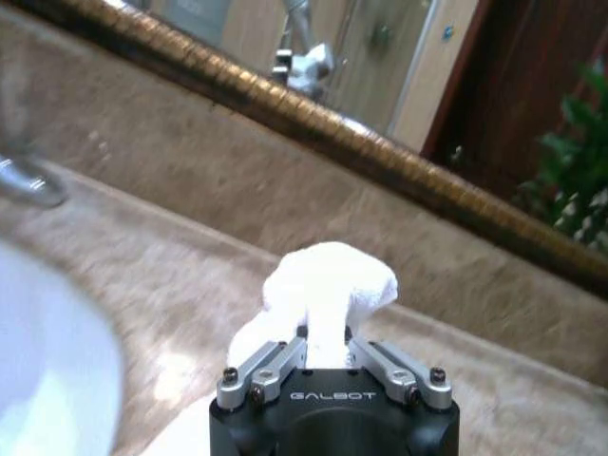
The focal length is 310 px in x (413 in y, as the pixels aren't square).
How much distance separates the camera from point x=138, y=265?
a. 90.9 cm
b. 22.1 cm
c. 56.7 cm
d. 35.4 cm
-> b
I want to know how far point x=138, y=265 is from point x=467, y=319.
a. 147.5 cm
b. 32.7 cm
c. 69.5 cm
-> b
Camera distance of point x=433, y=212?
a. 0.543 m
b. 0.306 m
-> b
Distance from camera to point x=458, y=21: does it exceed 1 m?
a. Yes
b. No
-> a
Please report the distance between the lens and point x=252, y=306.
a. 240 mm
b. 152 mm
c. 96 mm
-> a
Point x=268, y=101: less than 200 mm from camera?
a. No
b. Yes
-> a
